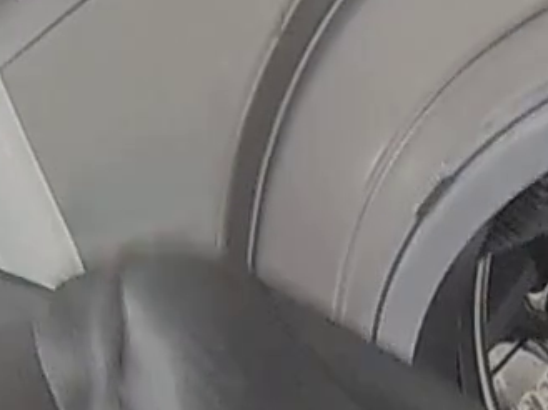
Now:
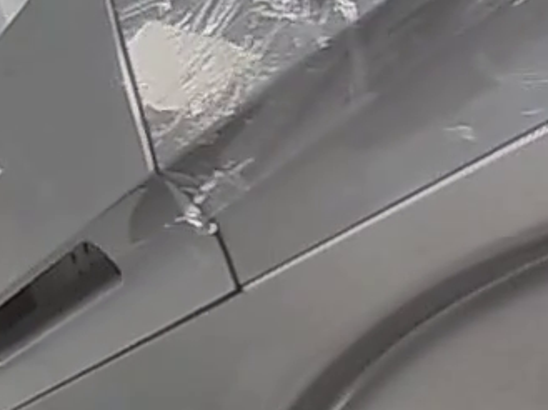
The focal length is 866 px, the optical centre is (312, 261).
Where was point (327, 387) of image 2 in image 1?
out of view
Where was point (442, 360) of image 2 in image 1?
out of view
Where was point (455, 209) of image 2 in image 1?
out of view
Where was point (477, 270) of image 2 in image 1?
out of view
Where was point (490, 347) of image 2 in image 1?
out of view
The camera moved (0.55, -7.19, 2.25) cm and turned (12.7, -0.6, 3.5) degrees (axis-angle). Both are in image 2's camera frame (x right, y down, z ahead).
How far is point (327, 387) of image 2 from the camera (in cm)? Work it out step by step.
Same point in image 1: out of view, so can't triangulate
Estimated depth ≈ 24.9 cm
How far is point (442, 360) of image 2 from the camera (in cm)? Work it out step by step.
Same point in image 1: out of view, so can't triangulate
Estimated depth ≈ 22.7 cm
